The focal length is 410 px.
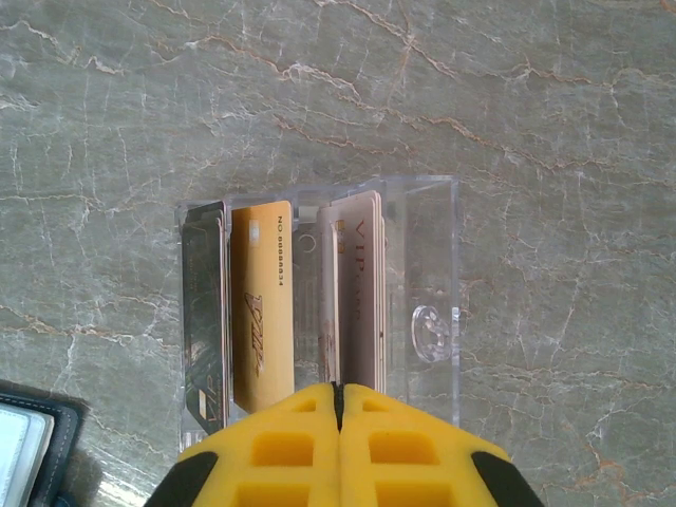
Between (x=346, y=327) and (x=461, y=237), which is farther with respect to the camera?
(x=461, y=237)

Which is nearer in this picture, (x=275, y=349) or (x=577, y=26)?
(x=275, y=349)

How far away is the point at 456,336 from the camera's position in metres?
0.23

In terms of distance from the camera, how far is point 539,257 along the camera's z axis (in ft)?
0.76

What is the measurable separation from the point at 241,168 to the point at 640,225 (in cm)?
23.1

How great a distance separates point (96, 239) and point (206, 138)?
72 mm

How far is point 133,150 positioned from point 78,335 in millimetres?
94

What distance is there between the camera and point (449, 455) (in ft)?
0.20

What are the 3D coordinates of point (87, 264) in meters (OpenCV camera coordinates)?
(-0.124, 0.007, 0.199)

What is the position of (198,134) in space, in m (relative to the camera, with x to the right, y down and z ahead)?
(-0.072, -0.058, 0.205)

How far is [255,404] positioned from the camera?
0.16m

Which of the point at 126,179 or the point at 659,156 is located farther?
the point at 659,156

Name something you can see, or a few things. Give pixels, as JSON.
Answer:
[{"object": "clear box", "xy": [423, 254]}]

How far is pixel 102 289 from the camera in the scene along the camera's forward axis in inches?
7.88

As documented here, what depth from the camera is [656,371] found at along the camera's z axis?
0.801ft

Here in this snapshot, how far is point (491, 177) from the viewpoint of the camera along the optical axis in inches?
8.95

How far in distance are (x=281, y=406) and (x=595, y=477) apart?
0.817 feet

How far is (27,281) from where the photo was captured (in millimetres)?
195
